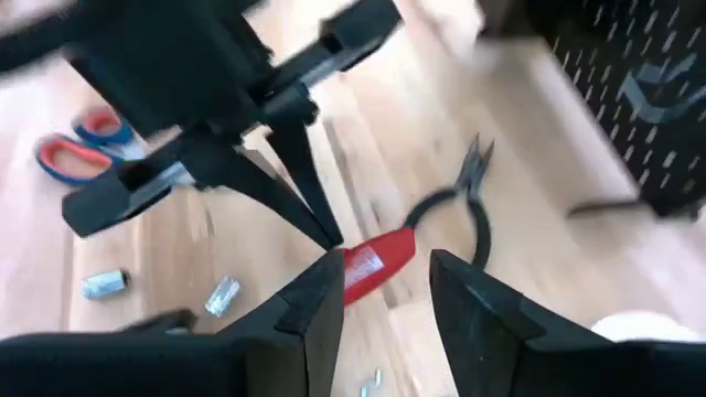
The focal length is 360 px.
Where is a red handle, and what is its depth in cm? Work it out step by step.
Position in the image: (376, 259)
Edges: (364, 243), (386, 281)
Span in the image = √((386 − 364)² + (281 − 243)²) = 44 px
Actual span ≈ 2.2 cm
Distance = focal length × actual span / span in the image = 360 × 2.2 / 44 = 18.0 cm
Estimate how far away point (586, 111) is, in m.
0.39
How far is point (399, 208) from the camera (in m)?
0.31
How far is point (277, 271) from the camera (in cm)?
27.7
